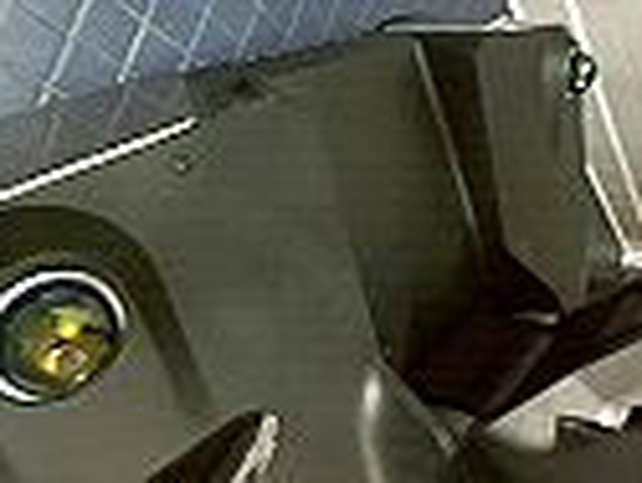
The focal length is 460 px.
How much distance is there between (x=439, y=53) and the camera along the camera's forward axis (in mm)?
418

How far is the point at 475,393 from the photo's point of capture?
1.193ft

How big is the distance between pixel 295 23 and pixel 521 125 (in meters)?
0.309

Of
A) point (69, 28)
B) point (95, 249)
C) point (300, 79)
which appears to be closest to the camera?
point (95, 249)

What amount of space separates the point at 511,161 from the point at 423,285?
14.8 centimetres

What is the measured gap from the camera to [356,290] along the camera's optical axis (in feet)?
1.005

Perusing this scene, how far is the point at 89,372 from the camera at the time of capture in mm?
197

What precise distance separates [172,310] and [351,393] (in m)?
0.145

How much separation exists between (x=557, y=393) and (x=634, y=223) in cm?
173.6

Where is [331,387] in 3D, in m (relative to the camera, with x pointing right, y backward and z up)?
(0.007, -0.297, -0.095)

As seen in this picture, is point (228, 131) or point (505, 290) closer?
point (228, 131)

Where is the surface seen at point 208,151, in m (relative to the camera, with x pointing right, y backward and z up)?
(-0.057, -0.235, 0.045)

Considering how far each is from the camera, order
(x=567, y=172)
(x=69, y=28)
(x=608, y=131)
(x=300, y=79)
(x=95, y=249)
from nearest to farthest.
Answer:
(x=95, y=249), (x=300, y=79), (x=69, y=28), (x=567, y=172), (x=608, y=131)

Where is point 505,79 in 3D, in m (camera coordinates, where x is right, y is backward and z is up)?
(0.168, -0.421, 0.147)

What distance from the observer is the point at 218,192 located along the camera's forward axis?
238 millimetres

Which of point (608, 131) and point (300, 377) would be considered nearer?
point (300, 377)

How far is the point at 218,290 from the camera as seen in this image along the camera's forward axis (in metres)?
0.239

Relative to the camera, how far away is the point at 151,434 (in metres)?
0.217

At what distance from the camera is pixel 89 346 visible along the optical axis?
0.644 feet

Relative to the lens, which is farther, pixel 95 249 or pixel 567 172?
pixel 567 172

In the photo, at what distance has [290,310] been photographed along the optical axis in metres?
0.271

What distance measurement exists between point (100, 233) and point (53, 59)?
0.302m

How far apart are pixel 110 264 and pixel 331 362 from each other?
0.152m
